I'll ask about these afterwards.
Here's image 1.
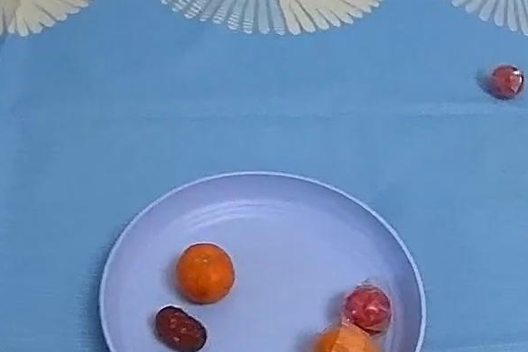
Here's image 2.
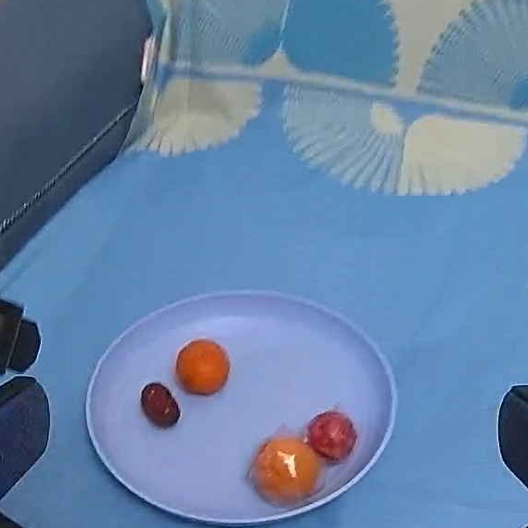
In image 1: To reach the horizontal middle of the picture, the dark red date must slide right.
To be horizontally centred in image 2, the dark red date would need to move right.
